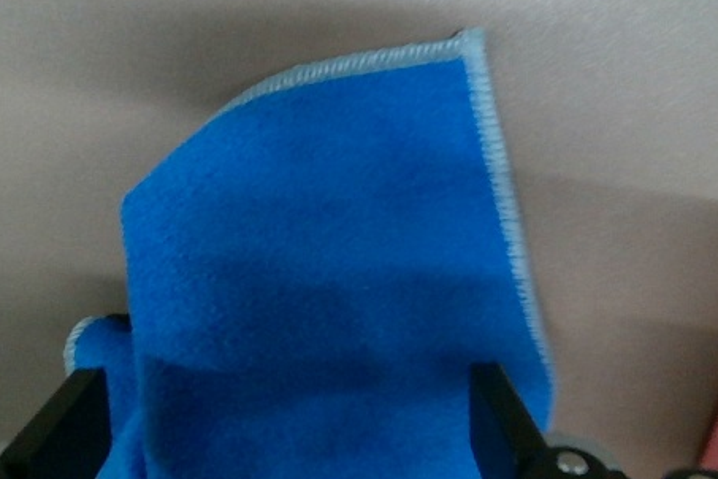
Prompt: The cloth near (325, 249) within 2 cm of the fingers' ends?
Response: No

